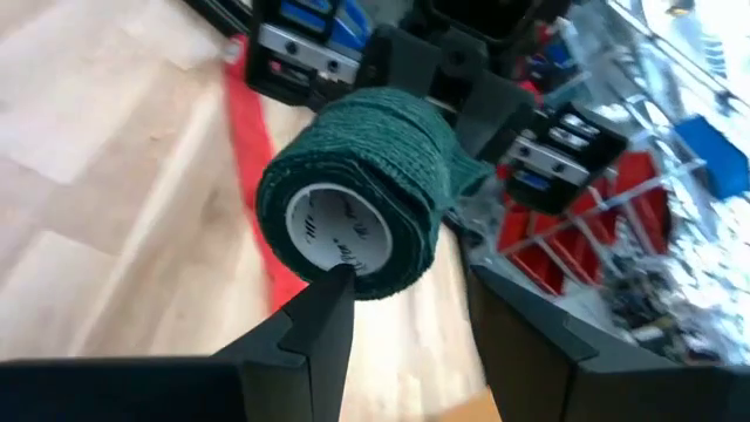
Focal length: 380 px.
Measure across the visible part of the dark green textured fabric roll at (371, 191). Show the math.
Real span ~ 6.9 cm
Endpoints: (294, 271), (442, 119)
Span in pixels = sqrt((442 - 294)**2 + (271 - 119)**2) = 212 px
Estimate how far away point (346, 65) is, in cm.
17.8
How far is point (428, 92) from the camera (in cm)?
16.0
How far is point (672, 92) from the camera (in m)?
3.77
